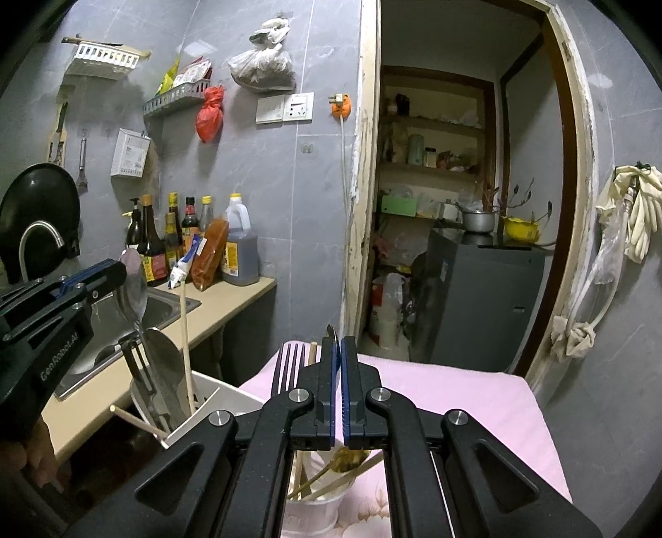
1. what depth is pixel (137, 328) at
14.7 centimetres
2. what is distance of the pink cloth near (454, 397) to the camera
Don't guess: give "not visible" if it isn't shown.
32.3 centimetres
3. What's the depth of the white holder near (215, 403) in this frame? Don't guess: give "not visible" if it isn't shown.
17.7 centimetres
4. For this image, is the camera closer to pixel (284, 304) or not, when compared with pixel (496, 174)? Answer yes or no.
yes
